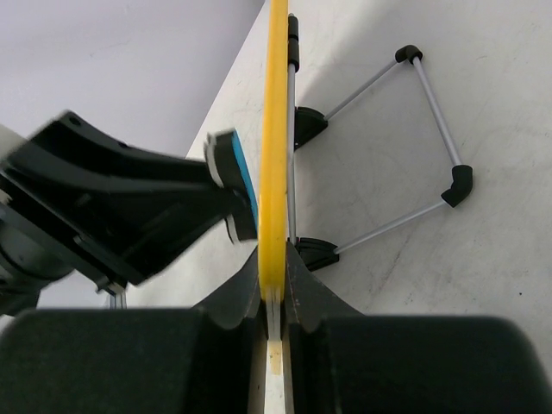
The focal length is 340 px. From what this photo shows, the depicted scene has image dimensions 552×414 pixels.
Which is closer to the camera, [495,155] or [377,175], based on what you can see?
[495,155]

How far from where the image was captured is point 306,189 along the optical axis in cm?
33.0

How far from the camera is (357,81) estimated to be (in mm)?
327

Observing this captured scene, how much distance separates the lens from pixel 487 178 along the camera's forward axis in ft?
0.63

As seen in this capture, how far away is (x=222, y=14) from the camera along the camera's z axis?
708 mm

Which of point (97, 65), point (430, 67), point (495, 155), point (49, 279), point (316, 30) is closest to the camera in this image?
point (495, 155)

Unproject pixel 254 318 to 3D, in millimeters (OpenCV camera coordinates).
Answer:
(-5, 22, 69)

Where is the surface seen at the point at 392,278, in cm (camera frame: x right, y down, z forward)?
(7.5, 4.3, 21.9)

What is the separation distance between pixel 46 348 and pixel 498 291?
0.19m

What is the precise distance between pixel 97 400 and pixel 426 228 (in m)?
0.21

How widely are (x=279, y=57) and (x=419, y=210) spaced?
0.512ft

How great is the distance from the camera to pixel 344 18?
1.299 ft

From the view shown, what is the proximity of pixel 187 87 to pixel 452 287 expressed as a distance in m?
0.69

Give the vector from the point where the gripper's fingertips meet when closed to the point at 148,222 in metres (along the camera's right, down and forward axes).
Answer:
(-0.075, -0.011, 0.051)

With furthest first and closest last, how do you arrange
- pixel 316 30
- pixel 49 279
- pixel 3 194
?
pixel 316 30
pixel 49 279
pixel 3 194

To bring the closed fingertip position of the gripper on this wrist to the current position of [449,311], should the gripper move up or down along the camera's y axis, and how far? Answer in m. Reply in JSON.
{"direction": "down", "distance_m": 0.037}

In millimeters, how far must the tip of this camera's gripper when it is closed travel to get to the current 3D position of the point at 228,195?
70

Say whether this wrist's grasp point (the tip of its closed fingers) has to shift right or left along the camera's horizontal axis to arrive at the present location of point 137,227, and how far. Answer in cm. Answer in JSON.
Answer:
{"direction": "left", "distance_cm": 8.2}

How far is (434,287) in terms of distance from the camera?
0.20m

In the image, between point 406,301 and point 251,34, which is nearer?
point 406,301

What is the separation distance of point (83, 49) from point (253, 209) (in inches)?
24.31

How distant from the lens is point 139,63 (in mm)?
675

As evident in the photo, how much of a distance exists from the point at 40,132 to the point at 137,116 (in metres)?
0.56

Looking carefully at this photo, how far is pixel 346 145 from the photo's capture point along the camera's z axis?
306 millimetres

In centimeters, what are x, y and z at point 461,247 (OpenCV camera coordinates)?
(10.5, 2.0, 19.1)

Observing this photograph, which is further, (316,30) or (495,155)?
(316,30)

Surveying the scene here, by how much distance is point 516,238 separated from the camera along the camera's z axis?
17.0cm
